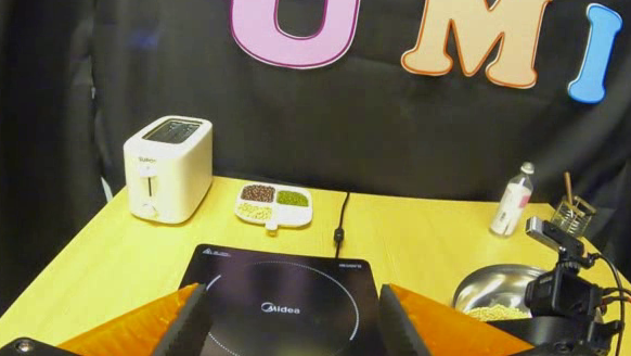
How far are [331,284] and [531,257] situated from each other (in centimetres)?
46.1

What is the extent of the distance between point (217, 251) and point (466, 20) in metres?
0.68

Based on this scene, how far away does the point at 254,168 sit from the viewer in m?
0.81

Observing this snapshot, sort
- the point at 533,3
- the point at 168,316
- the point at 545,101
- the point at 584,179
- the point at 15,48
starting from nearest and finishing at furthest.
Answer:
the point at 168,316 → the point at 15,48 → the point at 533,3 → the point at 545,101 → the point at 584,179

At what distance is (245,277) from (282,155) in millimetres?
396

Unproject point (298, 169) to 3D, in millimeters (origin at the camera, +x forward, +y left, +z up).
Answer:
(799, 39, 21)

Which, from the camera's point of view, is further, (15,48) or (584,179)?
(584,179)

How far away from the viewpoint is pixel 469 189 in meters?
0.81

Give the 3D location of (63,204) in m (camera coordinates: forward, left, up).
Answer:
(0.734, 0.655, -0.102)

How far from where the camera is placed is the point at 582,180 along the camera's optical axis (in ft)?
2.52

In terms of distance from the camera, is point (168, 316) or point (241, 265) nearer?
point (168, 316)

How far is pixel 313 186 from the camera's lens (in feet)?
2.68

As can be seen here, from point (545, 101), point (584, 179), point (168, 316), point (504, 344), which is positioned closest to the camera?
point (504, 344)

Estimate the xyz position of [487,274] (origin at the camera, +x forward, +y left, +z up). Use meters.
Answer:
(0.461, -0.258, -0.171)

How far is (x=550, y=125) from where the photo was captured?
0.70 m

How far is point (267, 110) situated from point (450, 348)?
0.70 metres

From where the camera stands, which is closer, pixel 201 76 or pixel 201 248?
pixel 201 248

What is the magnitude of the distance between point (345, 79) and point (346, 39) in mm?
96

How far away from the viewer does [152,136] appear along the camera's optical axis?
592mm

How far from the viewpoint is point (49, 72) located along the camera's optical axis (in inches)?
22.11

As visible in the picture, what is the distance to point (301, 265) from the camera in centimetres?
49.2

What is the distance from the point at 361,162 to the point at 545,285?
545 mm

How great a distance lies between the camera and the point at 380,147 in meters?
0.76
